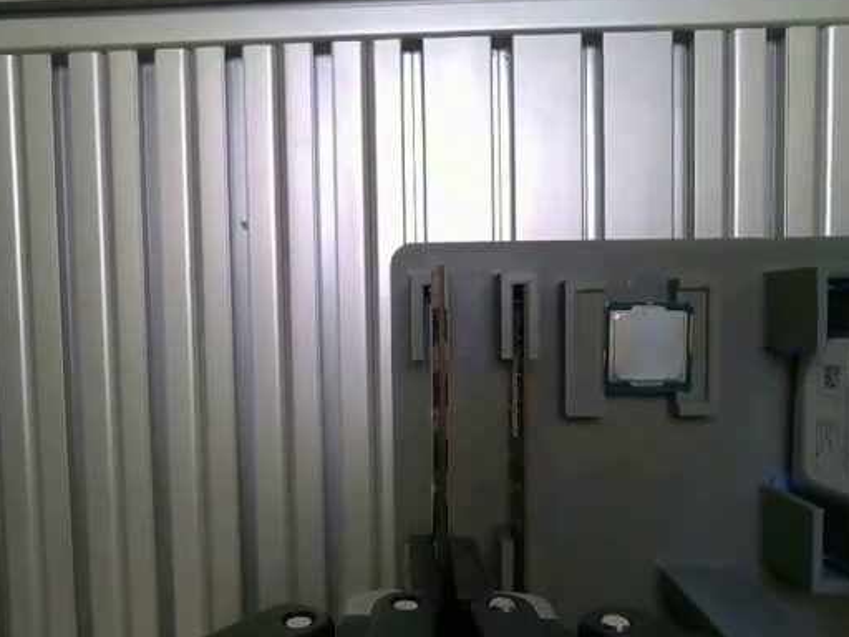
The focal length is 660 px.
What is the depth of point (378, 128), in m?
0.288
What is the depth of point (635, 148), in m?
0.284
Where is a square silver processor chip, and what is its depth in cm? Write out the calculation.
Pixel: (647, 359)
Edge pixels: (649, 304), (649, 389)
Apparent span = 389 - 304 = 85 px
Physical span ≈ 3.5 cm
Distance from the camera = focal length × physical span / apparent span = 660 × 3.5 / 85 = 27.2 cm
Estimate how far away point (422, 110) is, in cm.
28.8
